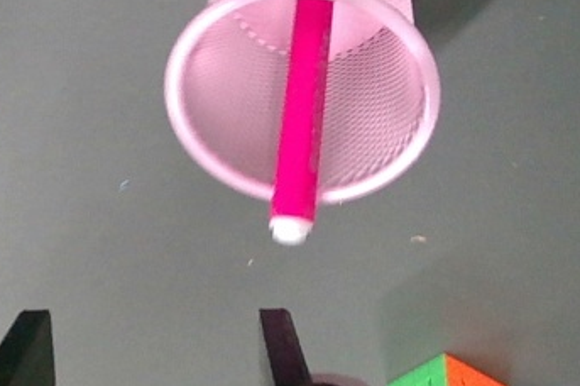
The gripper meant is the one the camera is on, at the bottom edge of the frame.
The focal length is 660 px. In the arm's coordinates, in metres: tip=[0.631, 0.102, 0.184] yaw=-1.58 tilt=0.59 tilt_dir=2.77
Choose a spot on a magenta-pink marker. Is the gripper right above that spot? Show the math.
Magenta-pink marker: pixel (301, 119)
Where the gripper would land: (244, 79)
Gap right in the picture: about 0.027 m
Gap up in the picture: about 0.009 m (as if seen from straight overhead; perspective puts the point's pixel below the landing spot)
Picture right, in the arm's axes = (cos(yaw), sin(yaw)) = (cos(-1.58), sin(-1.58)) = (-0.009, -1.000)
Picture up, in the arm's axes = (-sin(yaw), cos(yaw)) = (1.000, -0.009)
Move = gap right * picture right + gap up * picture up = 0.027 * (-0.009, -1.000) + 0.009 * (1.000, -0.009) = (0.009, -0.027) m
New position = tip + move = (0.631, 0.102) + (0.009, -0.027) = (0.640, 0.075) m
Distance to move = sqrt(0.009^2 + (-0.027)^2) = 0.028 m
Lined up (within 0.02 m)? 0.028 >= 0.02, so no
